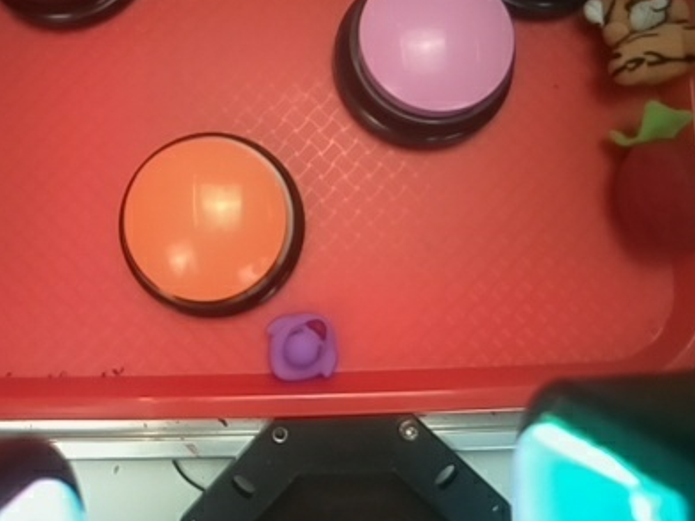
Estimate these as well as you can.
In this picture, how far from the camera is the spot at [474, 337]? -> approx. 0.293 m
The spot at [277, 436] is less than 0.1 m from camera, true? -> no
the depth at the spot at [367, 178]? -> approx. 0.294 m
